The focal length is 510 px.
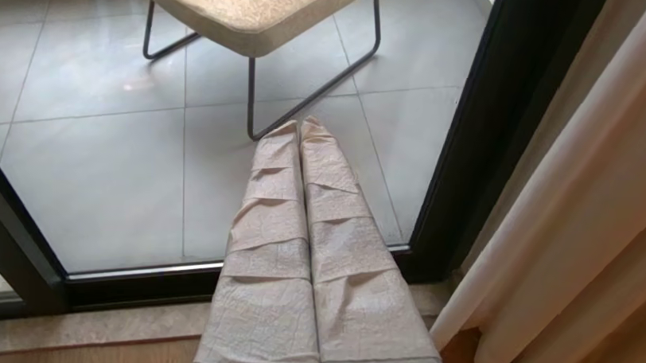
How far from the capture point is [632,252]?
0.775m

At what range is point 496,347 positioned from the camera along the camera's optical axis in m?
1.000

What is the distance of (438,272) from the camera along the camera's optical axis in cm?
116.4

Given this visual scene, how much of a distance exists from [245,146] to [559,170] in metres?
0.825

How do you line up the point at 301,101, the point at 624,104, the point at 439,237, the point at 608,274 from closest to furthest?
1. the point at 624,104
2. the point at 608,274
3. the point at 439,237
4. the point at 301,101

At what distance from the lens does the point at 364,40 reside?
160.9 centimetres

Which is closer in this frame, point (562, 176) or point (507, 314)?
point (562, 176)

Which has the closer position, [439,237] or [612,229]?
[612,229]

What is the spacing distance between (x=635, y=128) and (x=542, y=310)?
14.39 inches

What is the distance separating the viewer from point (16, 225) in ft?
2.861

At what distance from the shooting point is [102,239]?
1170mm

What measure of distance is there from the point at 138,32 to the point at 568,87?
132.2 centimetres

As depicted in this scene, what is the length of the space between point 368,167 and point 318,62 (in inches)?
16.51

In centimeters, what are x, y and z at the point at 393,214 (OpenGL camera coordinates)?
(16.2, -8.3, -125.6)

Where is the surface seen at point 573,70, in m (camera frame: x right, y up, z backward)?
(0.352, 0.157, -0.785)

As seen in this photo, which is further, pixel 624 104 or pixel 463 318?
pixel 463 318

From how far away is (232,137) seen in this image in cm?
137.6

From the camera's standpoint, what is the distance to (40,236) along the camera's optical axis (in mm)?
953

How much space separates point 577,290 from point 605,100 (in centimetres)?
33.1

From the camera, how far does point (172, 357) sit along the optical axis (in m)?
1.061

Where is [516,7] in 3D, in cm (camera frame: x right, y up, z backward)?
(25.4, 22.9, -72.1)

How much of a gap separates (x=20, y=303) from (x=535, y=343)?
1.023 m

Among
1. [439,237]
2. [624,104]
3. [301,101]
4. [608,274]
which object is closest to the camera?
[624,104]
